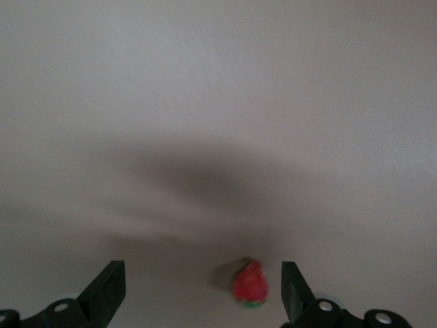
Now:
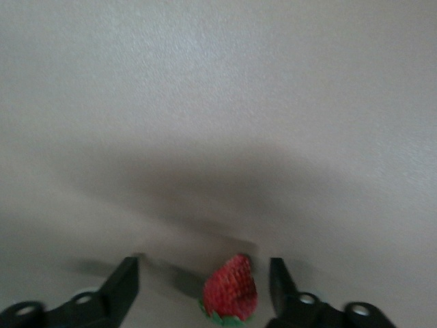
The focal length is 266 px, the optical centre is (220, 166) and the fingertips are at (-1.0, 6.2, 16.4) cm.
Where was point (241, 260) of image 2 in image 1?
[255, 266]
